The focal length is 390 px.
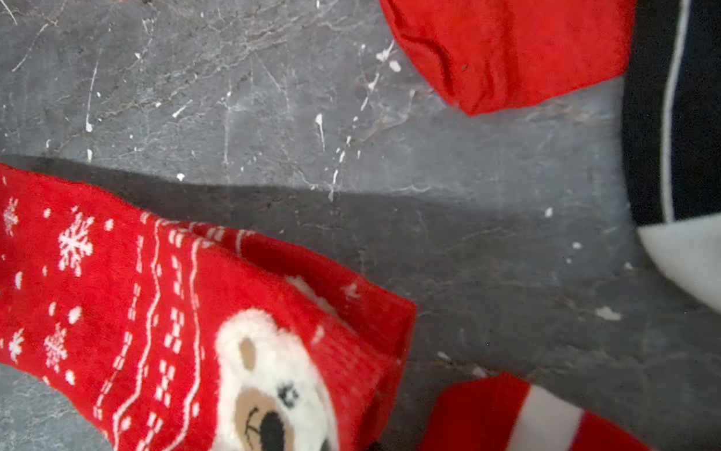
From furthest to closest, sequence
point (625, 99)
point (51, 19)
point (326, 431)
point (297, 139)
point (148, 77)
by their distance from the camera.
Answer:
point (51, 19) → point (148, 77) → point (297, 139) → point (625, 99) → point (326, 431)

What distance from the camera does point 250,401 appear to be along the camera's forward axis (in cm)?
10.9

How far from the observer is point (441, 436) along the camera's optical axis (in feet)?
0.386

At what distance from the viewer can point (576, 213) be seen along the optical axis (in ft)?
0.380

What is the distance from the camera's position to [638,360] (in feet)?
0.357

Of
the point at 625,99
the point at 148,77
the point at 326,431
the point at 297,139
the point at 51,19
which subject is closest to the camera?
the point at 326,431

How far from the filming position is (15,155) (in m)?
0.199

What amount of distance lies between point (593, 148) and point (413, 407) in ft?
0.306

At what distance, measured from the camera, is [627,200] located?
112mm

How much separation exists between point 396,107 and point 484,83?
3.2 cm

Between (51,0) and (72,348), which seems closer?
(72,348)

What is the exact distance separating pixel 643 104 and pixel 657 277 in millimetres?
44

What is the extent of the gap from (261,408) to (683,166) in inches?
4.96

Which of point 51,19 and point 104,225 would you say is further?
point 51,19

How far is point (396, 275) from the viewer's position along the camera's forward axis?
0.434 feet

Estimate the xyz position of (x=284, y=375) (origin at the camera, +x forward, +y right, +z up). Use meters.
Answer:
(0.101, -0.020, -0.037)

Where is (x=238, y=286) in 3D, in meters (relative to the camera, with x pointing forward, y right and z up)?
(0.116, -0.036, -0.017)

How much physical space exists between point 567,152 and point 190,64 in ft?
0.488

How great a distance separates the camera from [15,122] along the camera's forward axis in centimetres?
20.1

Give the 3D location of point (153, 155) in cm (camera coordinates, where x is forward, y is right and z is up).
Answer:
(16.9, -9.0, 2.8)

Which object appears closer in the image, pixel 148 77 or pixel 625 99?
pixel 625 99

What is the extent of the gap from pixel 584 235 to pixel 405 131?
0.208 feet

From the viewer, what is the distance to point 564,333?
0.377 feet
